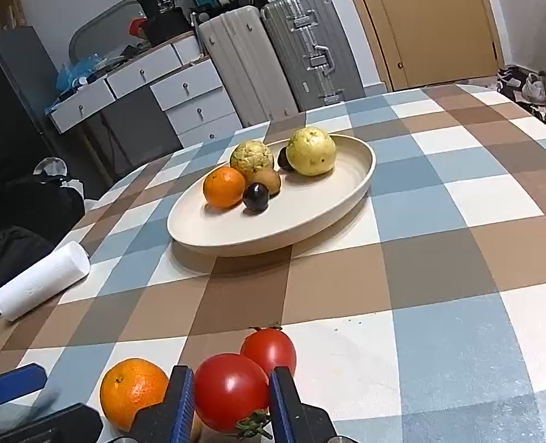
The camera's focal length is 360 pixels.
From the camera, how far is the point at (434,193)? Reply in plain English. In this image, the depth of the point at (434,193) is roughly 28.4 centimetres.
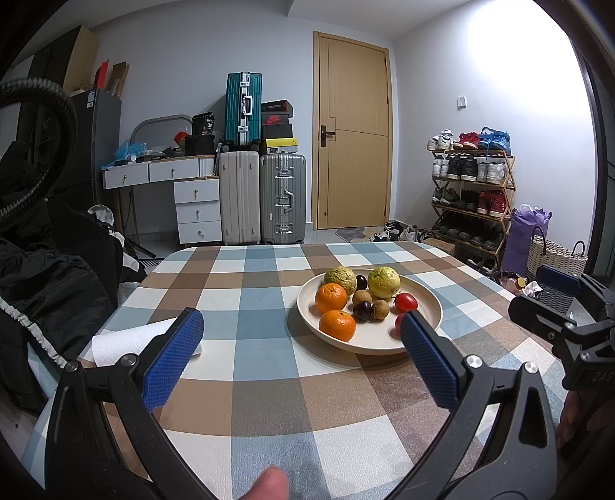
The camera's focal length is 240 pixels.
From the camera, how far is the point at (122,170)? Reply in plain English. In this image, the depth of the point at (122,170) is roughly 155.6 centimetres.
